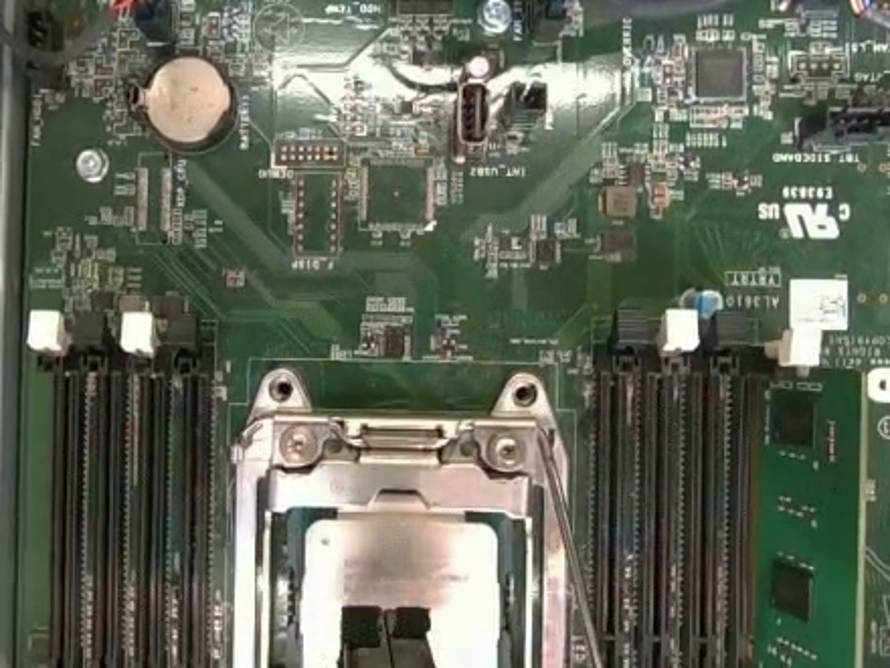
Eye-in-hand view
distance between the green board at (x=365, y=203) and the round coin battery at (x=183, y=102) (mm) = 48
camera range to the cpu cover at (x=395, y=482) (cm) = 18
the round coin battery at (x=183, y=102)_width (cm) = 2
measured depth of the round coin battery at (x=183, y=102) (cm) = 18
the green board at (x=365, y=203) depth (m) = 0.19
